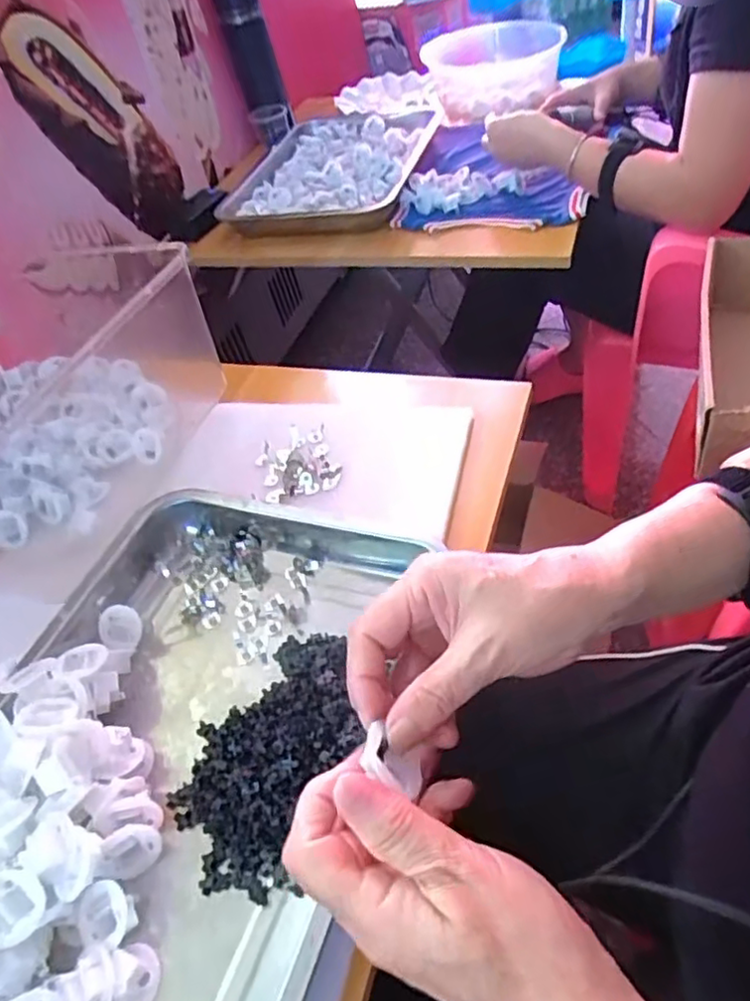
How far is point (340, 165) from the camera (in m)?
0.887
